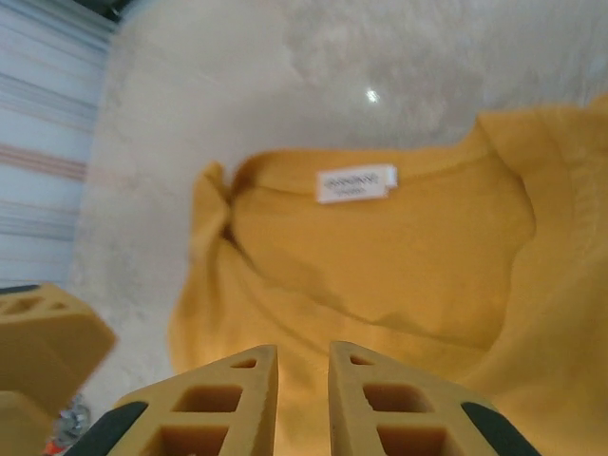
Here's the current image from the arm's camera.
(1) How far to the left or right of where the gripper is pointing is the fabric at (467, 275) in inches? Number only. Use signs: + is right.
Solution: 2.8
(2) How far is it, along the gripper's heading, from the fingertips to the fabric at (467, 275) in inches? Number only.
Solution: 2.7
